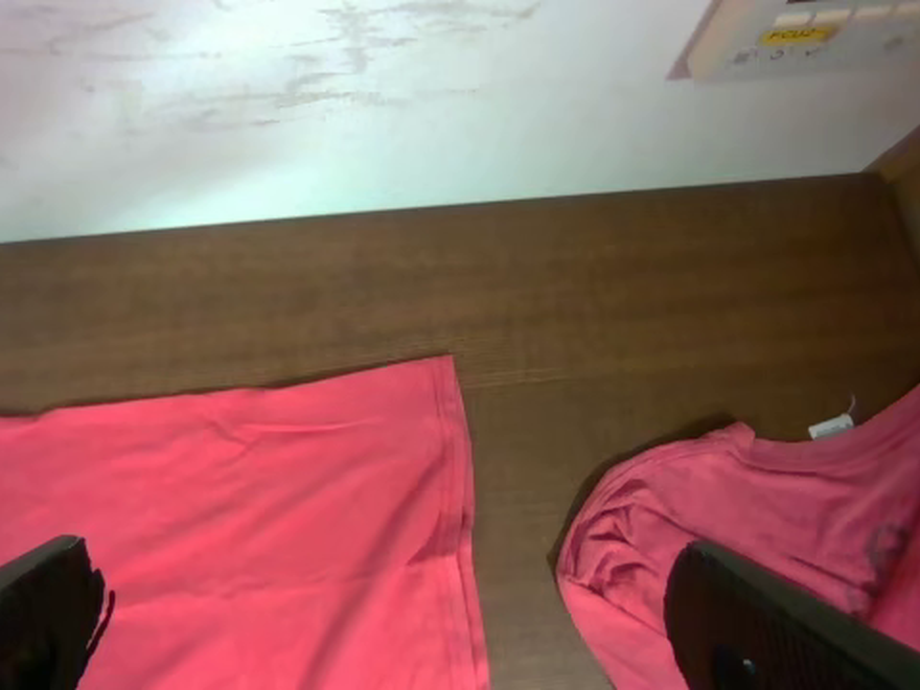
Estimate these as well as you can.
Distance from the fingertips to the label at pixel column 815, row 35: 38.7 centimeters.
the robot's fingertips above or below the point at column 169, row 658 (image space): Above.
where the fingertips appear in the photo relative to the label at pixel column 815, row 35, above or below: Below.
